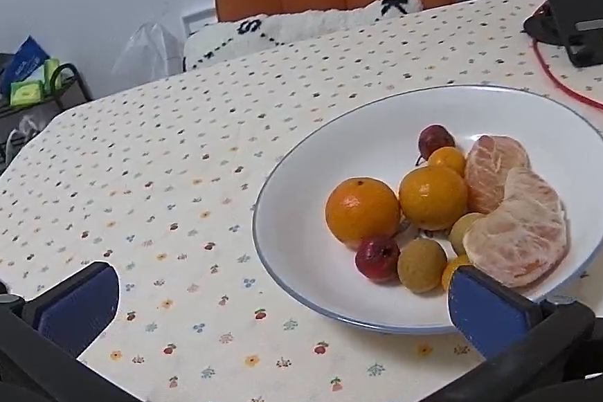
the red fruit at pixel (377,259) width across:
22mm
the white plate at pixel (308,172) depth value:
337mm
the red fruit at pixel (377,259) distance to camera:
258mm
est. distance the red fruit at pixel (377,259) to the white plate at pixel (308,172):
94mm
